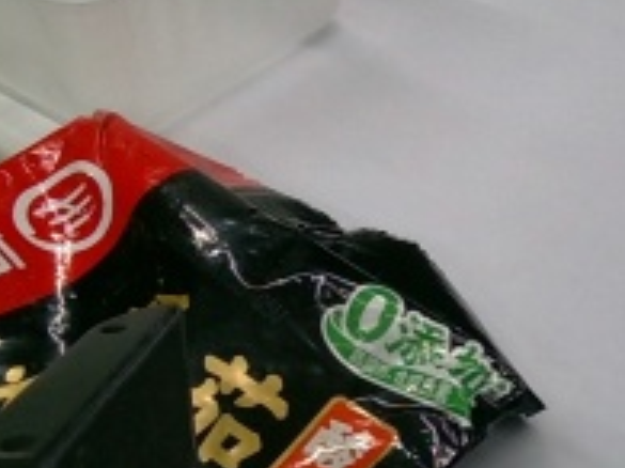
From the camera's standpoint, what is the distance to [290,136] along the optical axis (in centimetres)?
25.0

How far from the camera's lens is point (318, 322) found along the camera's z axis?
14.8 centimetres

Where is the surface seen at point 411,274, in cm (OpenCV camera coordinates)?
(2.4, 1.0, 16.3)

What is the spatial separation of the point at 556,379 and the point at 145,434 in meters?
0.126

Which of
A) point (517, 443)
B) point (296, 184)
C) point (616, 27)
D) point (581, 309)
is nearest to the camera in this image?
point (517, 443)

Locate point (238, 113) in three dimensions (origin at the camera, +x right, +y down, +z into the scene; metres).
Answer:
(-0.025, -0.043, 0.260)

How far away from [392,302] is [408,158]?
103mm

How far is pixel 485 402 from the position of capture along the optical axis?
0.133m

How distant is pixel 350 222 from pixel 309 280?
67mm

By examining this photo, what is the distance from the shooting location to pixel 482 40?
300 mm

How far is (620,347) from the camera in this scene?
7.08 inches

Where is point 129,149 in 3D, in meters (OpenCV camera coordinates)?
(-0.046, -0.022, 0.190)

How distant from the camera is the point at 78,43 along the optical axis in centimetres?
21.3

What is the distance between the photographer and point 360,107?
0.865ft

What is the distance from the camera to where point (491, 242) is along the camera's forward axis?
210mm

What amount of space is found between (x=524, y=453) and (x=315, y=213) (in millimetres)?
85

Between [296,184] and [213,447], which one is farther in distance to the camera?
[296,184]

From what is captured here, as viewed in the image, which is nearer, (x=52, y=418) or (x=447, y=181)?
(x=52, y=418)

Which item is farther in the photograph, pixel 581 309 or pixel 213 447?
pixel 581 309

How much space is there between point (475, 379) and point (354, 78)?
16.8 cm

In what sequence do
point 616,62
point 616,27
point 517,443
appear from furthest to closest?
1. point 616,27
2. point 616,62
3. point 517,443

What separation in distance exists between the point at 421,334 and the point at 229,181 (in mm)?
74

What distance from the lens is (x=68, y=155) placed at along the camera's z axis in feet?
0.630
